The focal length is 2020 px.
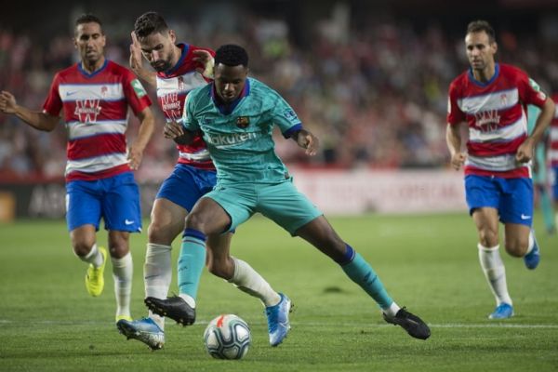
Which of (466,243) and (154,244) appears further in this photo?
(466,243)

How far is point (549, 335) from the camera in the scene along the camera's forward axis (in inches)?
617

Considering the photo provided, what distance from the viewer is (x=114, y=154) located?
17250 millimetres

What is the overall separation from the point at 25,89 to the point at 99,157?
38.5 metres

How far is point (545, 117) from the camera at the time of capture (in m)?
18.6

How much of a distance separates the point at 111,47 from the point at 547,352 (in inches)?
1752

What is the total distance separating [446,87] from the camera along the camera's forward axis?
2480 inches

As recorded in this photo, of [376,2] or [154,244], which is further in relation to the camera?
[376,2]

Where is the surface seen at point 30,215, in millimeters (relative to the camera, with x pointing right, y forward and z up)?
(-6192, 50375, -729)

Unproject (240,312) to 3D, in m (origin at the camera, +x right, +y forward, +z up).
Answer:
(-0.38, 19.67, -1.23)

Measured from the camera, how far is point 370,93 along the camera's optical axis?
62094mm

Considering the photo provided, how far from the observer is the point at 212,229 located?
1421 cm

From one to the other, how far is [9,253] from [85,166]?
17.3 metres

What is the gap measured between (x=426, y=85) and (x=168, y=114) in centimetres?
4758

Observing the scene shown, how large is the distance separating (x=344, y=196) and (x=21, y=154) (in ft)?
29.4

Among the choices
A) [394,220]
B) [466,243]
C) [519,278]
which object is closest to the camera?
[519,278]

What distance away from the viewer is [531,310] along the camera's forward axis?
19.2m

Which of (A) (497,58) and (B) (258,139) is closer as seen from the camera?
(B) (258,139)

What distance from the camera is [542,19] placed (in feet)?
236

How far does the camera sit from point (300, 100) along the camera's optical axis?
5978 cm

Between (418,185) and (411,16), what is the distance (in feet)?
60.4

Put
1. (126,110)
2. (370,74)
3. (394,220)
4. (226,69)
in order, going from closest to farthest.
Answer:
(226,69)
(126,110)
(394,220)
(370,74)

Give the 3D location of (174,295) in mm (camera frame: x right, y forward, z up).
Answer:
(-698, 13500, -729)
